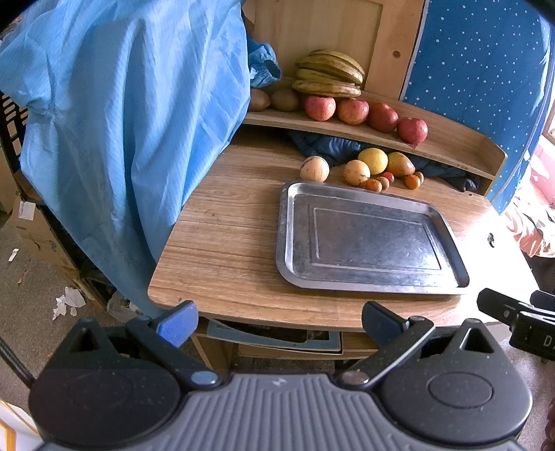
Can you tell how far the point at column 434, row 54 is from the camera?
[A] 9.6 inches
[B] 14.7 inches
B
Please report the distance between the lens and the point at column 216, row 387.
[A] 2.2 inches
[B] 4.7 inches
A
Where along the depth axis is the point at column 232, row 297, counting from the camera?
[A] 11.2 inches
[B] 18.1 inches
A
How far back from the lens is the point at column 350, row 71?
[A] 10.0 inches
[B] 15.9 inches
B
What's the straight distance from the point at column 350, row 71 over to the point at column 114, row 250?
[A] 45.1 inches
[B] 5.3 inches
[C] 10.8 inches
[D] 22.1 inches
D
